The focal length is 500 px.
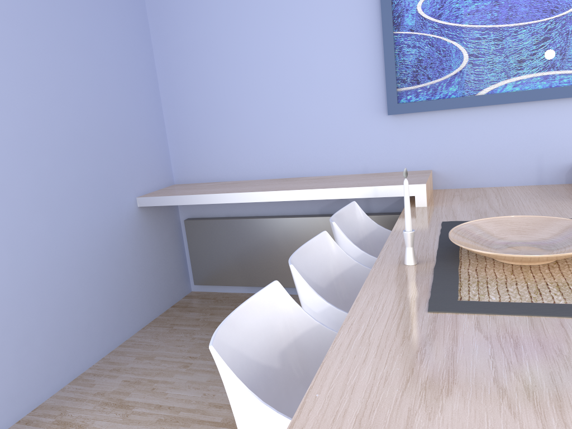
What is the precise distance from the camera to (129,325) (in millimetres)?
3133

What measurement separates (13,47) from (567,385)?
2.61 meters

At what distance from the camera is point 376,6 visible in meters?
2.88

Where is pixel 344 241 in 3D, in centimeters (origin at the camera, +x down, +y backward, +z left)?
(12, -221, -26)

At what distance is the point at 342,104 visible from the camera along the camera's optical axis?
309cm

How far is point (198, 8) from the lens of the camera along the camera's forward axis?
326cm

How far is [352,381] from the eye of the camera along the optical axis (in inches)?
42.7

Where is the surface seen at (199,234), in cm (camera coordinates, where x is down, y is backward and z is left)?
(15, -359, 63)

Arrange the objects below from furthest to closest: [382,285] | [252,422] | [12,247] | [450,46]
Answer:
1. [450,46]
2. [12,247]
3. [382,285]
4. [252,422]

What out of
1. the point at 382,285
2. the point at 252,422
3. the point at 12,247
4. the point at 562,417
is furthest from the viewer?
the point at 12,247

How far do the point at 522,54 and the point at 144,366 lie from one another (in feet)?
8.71

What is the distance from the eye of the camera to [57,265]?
260cm

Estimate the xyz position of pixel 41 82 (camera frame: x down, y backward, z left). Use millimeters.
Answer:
(-677, -2540, 1253)

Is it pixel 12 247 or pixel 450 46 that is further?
pixel 450 46

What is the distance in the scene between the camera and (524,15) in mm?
2588

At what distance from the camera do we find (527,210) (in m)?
2.31

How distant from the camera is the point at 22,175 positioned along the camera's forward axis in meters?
2.41

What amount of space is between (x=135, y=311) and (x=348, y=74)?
2.01 meters

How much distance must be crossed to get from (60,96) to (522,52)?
2472mm

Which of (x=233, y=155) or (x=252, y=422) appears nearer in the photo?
(x=252, y=422)

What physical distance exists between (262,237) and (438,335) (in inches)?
88.2

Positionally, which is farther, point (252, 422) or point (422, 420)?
point (252, 422)

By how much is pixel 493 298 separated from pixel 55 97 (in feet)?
7.68
